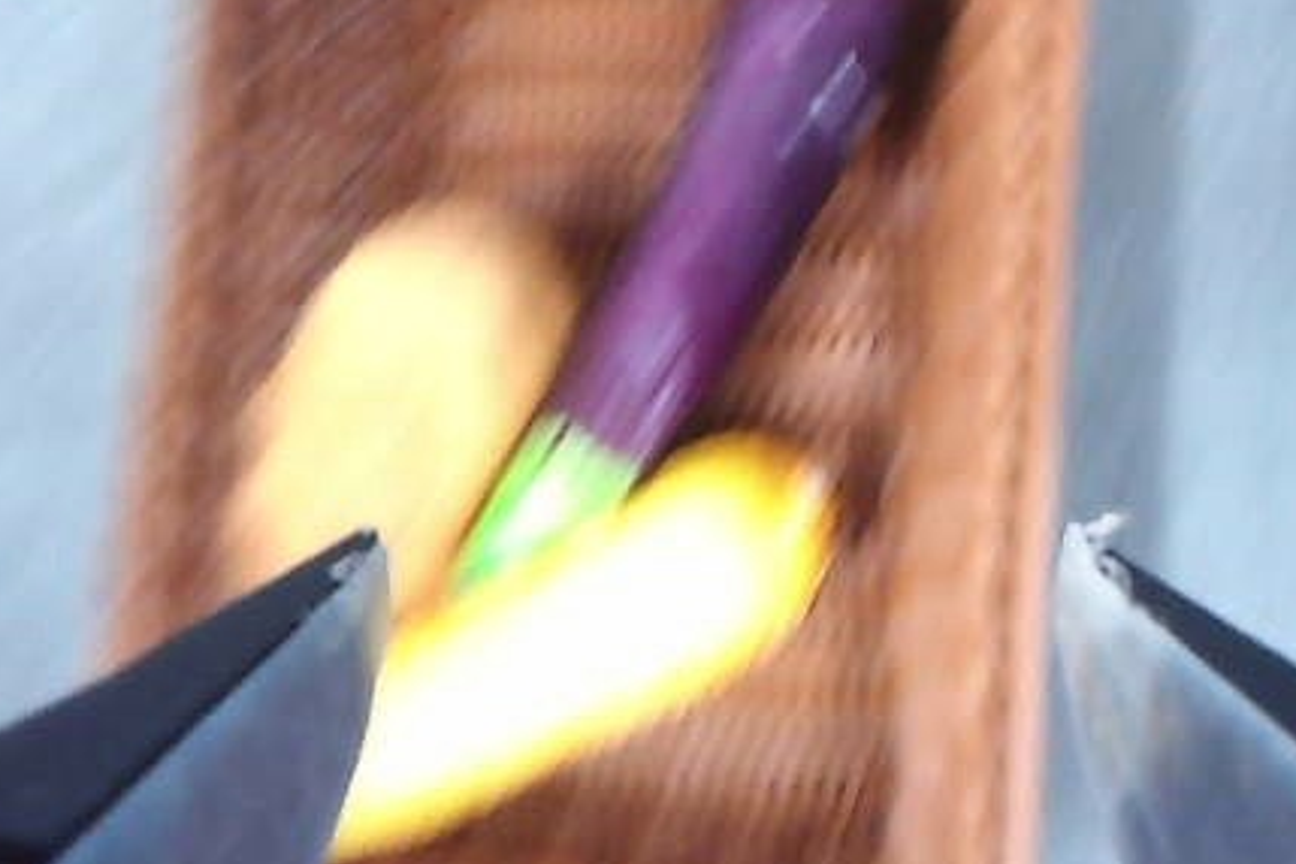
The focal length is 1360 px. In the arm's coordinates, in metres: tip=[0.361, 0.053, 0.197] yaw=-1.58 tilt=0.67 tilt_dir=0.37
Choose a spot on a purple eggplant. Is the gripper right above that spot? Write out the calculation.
Purple eggplant: pixel (756, 170)
Where the gripper would land: (939, 607)
Error right in the image ~ -0.032 m
Error up in the image ~ 0.085 m
Image right, in the arm's axes = (cos(yaw), sin(yaw)) = (cos(-1.58), sin(-1.58)) = (-0.009, -1.000)
Image up, in the arm's axes = (-sin(yaw), cos(yaw)) = (1.000, -0.009)
Move = error right * image right + error up * image up = -0.032 * (-0.009, -1.000) + 0.085 * (1.000, -0.009) = (0.085, 0.031) m
New position = tip + move = (0.361, 0.053) + (0.085, 0.031) = (0.446, 0.084) m
Distance to move = sqrt(0.085**2 + 0.031**2) = 0.090 m
Lined up (within 0.02 m)? 0.090 >= 0.02, so no
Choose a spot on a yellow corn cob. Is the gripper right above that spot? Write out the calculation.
Yellow corn cob: pixel (575, 638)
Where the gripper would land: (939, 607)
Error right in the image ~ -0.071 m
Error up in the image ~ -0.007 m
Image right, in the arm's axes = (cos(yaw), sin(yaw)) = (cos(-1.58), sin(-1.58)) = (-0.009, -1.000)
Image up, in the arm's axes = (-sin(yaw), cos(yaw)) = (1.000, -0.009)
Move = error right * image right + error up * image up = -0.071 * (-0.009, -1.000) + (-0.007) * (1.000, -0.009) = (-0.006, 0.071) m
New position = tip + move = (0.361, 0.053) + (-0.006, 0.071) = (0.355, 0.124) m
Distance to move = sqrt((-0.006)**2 + 0.071**2) = 0.071 m
Lined up (within 0.02 m)? 0.071 >= 0.02, so no
